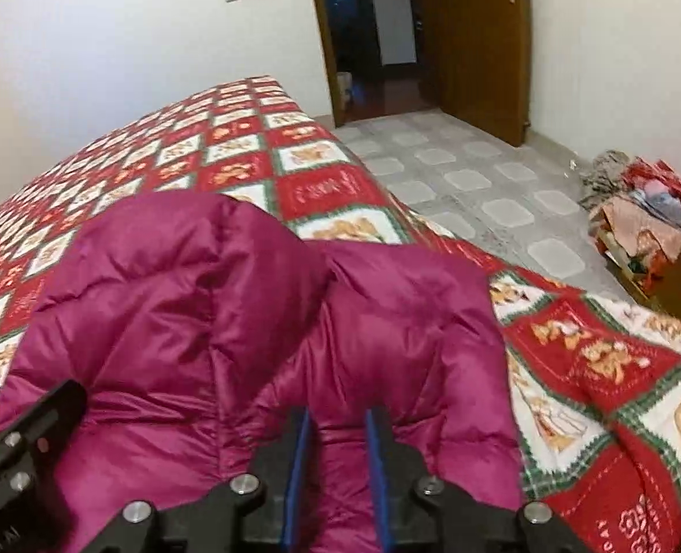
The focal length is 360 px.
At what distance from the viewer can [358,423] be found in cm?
9.9

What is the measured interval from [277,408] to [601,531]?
5.46 inches

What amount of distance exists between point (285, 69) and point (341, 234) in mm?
1982

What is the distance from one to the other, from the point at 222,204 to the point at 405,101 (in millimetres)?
2878

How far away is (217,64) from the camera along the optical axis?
1.653 meters

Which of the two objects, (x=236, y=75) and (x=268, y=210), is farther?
(x=236, y=75)

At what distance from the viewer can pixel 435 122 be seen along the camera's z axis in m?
2.147

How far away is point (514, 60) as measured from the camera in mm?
1454

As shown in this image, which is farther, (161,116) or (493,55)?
(493,55)

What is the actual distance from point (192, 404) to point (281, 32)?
7.086 ft

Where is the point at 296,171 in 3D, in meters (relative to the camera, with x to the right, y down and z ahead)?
(-0.046, -0.112, 0.366)

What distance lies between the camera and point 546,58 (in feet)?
4.323

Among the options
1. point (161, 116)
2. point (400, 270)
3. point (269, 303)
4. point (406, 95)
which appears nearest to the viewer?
point (269, 303)

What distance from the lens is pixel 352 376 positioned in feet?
0.350

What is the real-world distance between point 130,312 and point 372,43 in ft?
12.478

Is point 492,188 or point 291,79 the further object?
point 291,79

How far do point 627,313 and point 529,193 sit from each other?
4.416 feet

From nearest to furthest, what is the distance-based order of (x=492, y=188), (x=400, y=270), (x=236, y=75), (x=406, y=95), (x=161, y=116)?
(x=400, y=270) → (x=161, y=116) → (x=492, y=188) → (x=236, y=75) → (x=406, y=95)

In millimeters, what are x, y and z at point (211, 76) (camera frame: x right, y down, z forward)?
(-708, -1157, 1682)

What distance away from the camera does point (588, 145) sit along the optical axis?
1.303 meters

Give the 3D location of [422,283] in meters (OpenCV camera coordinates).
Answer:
(0.033, 0.002, 0.140)

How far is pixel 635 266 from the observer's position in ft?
2.768

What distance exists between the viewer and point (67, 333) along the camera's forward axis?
112 mm
